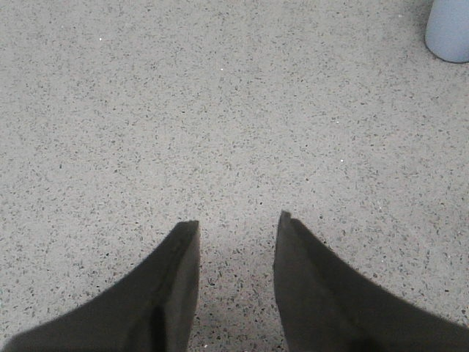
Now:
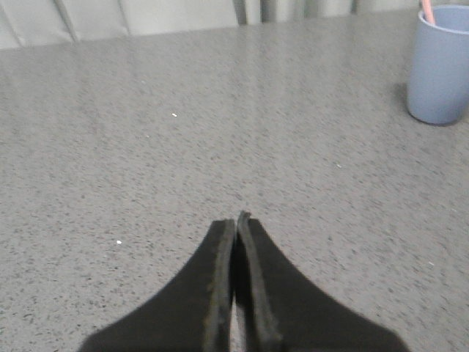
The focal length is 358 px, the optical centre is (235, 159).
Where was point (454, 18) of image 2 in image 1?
out of view
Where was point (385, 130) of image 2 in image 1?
[394, 69]
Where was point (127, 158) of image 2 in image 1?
[105, 111]
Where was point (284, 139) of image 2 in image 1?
[280, 84]
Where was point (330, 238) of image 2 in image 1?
[321, 217]
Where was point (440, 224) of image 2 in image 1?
[435, 199]
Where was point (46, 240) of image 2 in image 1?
[33, 220]
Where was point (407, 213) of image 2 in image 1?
[404, 185]
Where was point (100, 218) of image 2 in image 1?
[85, 192]
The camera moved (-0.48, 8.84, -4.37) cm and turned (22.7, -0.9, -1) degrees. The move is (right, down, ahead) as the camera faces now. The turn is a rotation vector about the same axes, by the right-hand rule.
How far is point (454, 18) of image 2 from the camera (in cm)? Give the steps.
Match in image 1: out of view, so can't triangulate
Depth ≈ 36.9 cm
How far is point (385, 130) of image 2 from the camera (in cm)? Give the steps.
Match in image 1: (394, 69)
Lens distortion: small
With the camera's turn undone = (394, 69) rotated by (-22.7, 0.9, 1) degrees = (398, 216)
Shift in y = 216 − 130 = 86 px
Pixels from centre = 216 − 159 = 57 px
Depth = (focal length × move down − pixels from centre × move ahead) / shift = (358 × 8.84 − 57 × (-4.37)) / 86 = (3164.72 − (-249.09)) / 86 = 3413.81 / 86 = 39.7 cm
